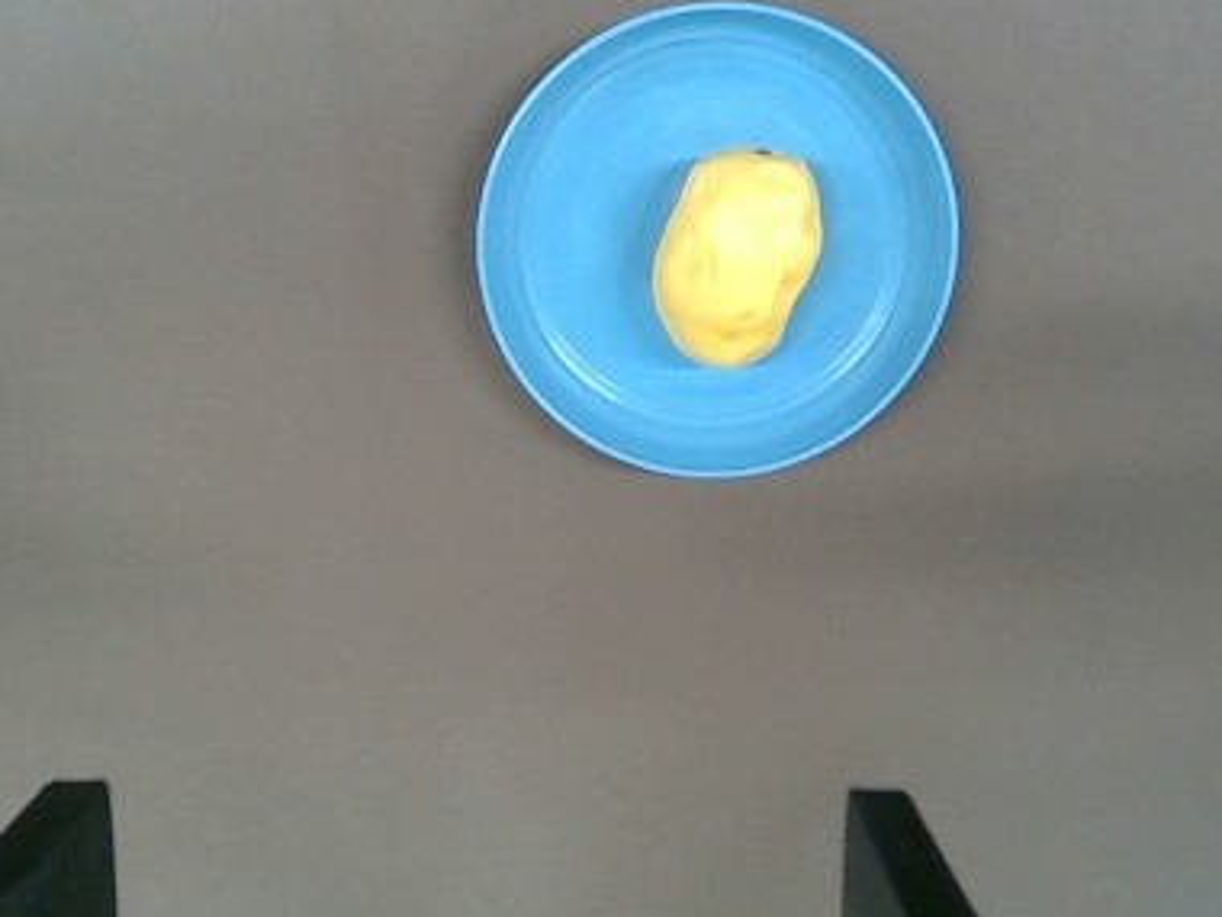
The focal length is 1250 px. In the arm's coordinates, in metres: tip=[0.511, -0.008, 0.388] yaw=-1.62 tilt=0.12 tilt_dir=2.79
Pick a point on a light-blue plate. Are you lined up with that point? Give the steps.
Light-blue plate: at (567, 259)
Where the gripper would land: (571, 297)
Offset right in the image ≈ -0.002 m
Offset up in the image ≈ 0.016 m
Image right, in the arm's axes = (cos(yaw), sin(yaw)) = (cos(-1.62), sin(-1.62)) = (-0.049, -0.999)
Image up, in the arm's axes = (-sin(yaw), cos(yaw)) = (0.999, -0.049)
Move = offset right × image right + offset up × image up = -0.002 × (-0.049, -0.999) + 0.016 × (0.999, -0.049) = (0.016, 0.001) m
New position = tip + move = (0.511, -0.008) + (0.016, 0.001) = (0.527, -0.007) m
Distance to move = √(0.016² + 0.001²) = 0.016 m
Lined up (within 0.02 m)? 0.016 < 0.02, so yes
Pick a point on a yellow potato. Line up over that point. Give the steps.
Yellow potato: at (738, 259)
Where the gripper would land: (571, 297)
Offset right in the image ≈ 0.066 m
Offset up in the image ≈ 0.022 m
Image right, in the arm's axes = (cos(yaw), sin(yaw)) = (cos(-1.62), sin(-1.62)) = (-0.049, -0.999)
Image up, in the arm's axes = (-sin(yaw), cos(yaw)) = (0.999, -0.049)
Move = offset right × image right + offset up × image up = 0.066 × (-0.049, -0.999) + 0.022 × (0.999, -0.049) = (0.019, -0.067) m
New position = tip + move = (0.511, -0.008) + (0.019, -0.067) = (0.530, -0.075) m
Distance to move = √(0.019² + (-0.067)²) = 0.070 m
Lined up before moving (within 0.02 m)? 0.070 ≥ 0.02, so no
